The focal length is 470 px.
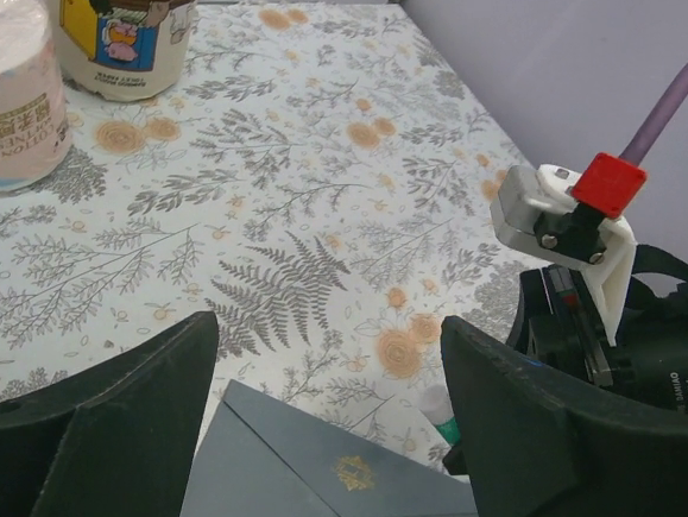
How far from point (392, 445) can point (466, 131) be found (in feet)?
1.437

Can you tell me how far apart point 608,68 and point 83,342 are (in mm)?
648

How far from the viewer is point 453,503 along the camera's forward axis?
14.06 inches

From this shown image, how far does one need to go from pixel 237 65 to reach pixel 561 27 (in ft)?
1.387

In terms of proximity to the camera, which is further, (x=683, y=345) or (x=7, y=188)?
(x=7, y=188)

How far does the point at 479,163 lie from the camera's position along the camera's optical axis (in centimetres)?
61.1

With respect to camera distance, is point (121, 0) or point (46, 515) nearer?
point (46, 515)

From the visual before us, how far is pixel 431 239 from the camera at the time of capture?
502 millimetres

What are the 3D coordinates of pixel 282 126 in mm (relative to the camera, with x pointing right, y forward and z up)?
(-66, 501, 141)

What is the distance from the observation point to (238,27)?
22.03 inches

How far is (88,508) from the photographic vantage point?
2.78 inches

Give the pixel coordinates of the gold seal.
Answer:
(353,472)

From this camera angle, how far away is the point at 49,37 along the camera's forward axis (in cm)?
30.4

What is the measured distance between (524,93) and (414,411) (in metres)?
0.506

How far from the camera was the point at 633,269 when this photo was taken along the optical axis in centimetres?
19.9

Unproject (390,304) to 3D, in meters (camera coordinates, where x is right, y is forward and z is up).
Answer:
(0.043, 0.434, -0.043)

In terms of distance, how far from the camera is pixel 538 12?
0.633 metres

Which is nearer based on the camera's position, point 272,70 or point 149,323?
point 149,323
